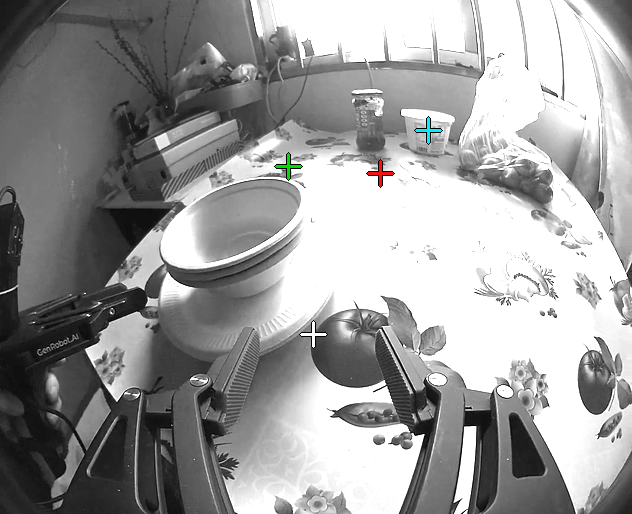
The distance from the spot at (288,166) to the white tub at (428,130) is 298 millimeters.
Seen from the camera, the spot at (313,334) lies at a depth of 186 millimeters.
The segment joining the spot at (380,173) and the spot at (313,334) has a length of 307 millimeters.
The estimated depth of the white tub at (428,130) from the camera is 395 millimeters.
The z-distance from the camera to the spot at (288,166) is 458 millimeters.
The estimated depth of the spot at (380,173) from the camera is 378 millimeters.
